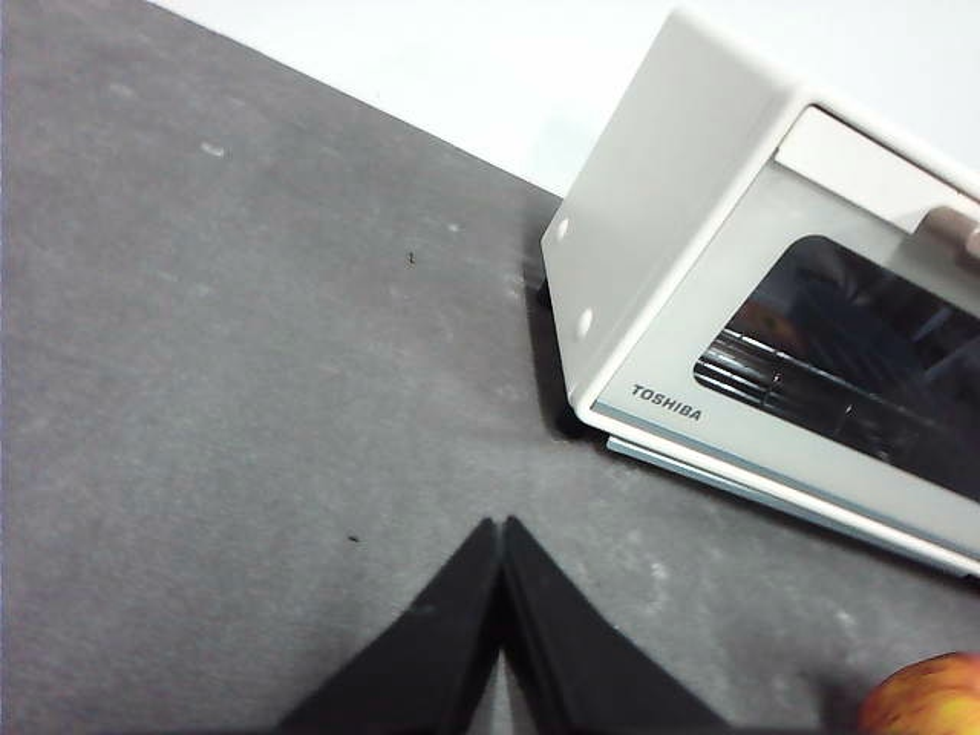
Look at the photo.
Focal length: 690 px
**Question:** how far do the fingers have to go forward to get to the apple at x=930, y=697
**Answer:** 106mm.

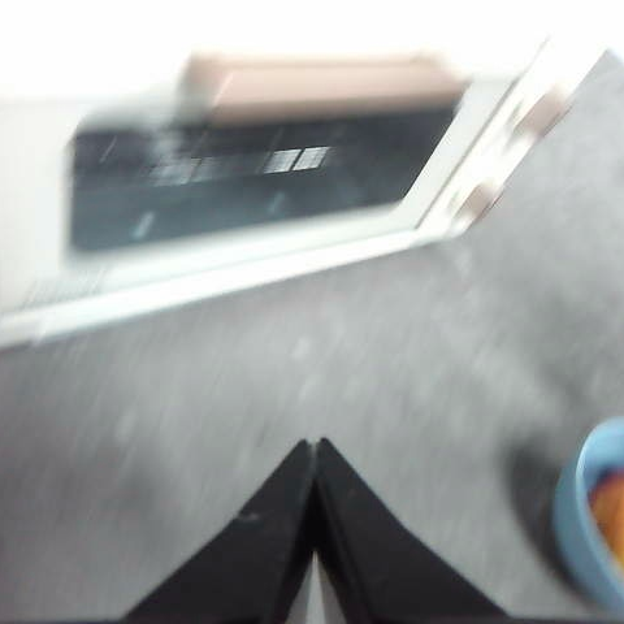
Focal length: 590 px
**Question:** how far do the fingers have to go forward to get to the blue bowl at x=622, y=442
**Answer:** 236mm.

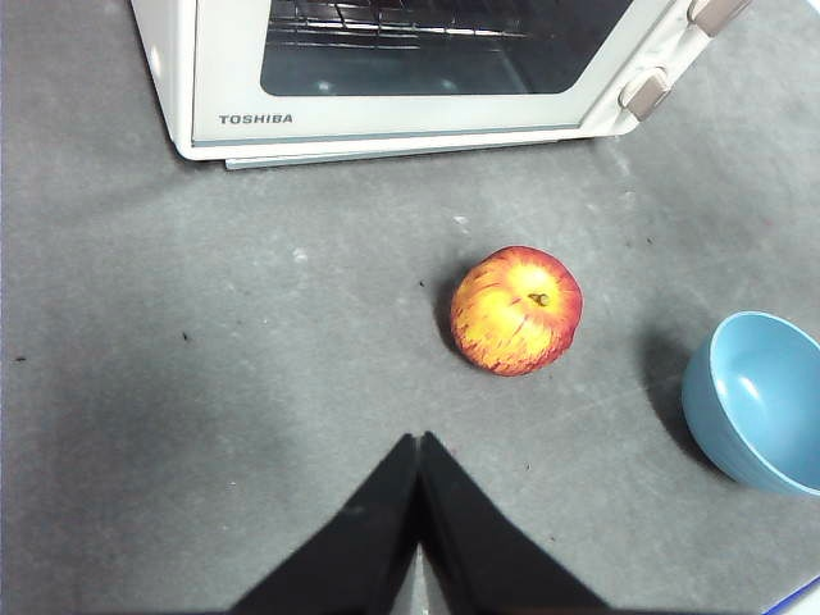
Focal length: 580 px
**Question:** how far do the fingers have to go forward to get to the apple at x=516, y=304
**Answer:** 201mm.

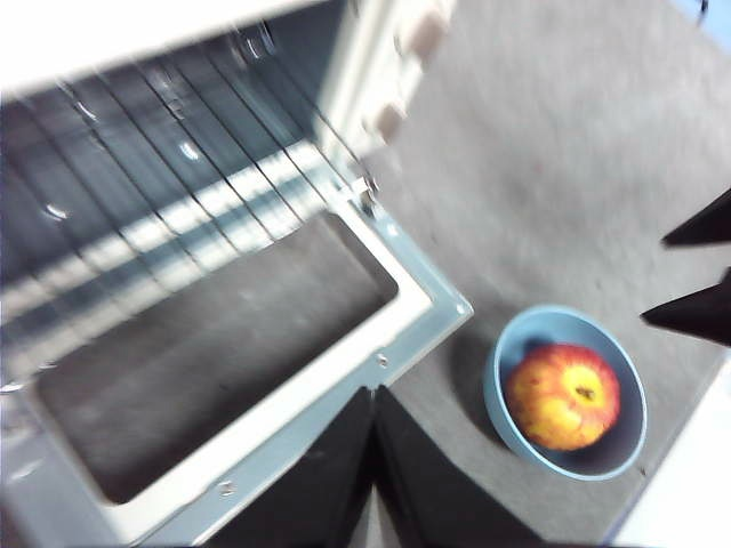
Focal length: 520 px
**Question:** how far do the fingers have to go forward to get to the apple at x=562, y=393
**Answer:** 205mm.

